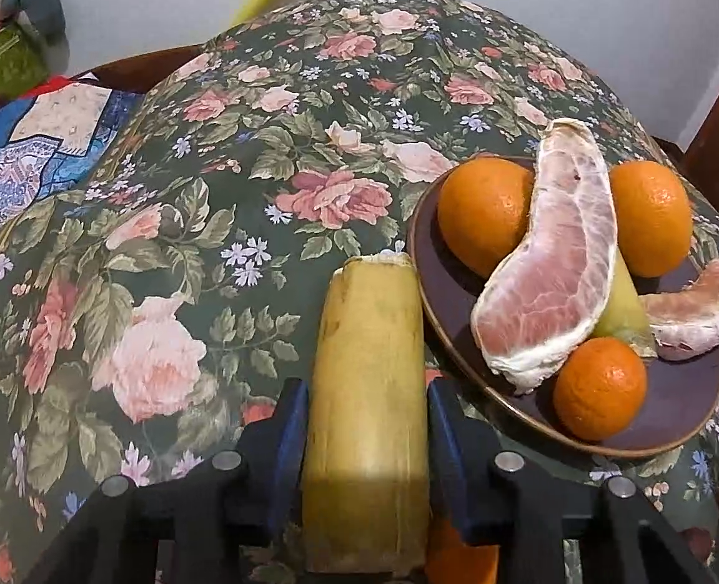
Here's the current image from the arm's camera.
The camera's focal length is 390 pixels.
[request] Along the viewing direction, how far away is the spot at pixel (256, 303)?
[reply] That's 5.7 inches.
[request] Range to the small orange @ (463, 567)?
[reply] The depth is 3.2 inches.
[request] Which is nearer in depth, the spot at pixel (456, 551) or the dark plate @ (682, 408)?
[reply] The spot at pixel (456, 551) is closer to the camera.
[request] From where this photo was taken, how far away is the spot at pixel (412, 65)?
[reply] The camera is 12.9 inches from the spot at pixel (412, 65).
